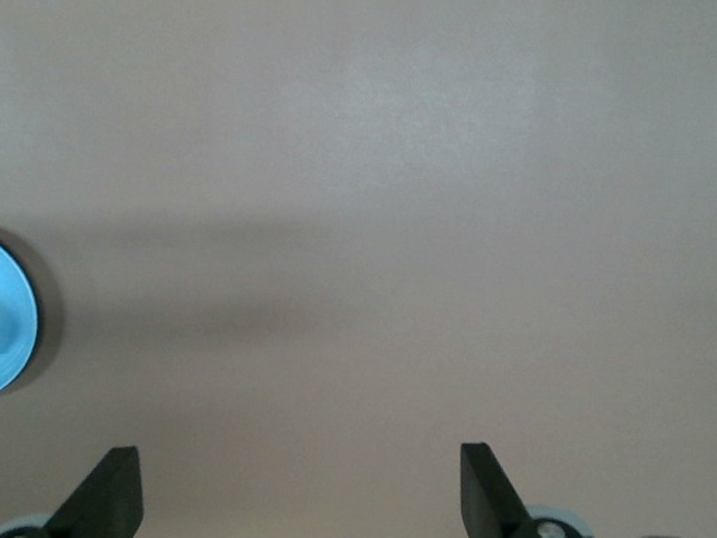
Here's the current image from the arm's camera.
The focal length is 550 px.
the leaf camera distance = can't see any leaf
the blue plate observed depth = 57.3 centimeters
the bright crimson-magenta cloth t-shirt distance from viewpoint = not in view
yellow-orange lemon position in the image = no yellow-orange lemon in view
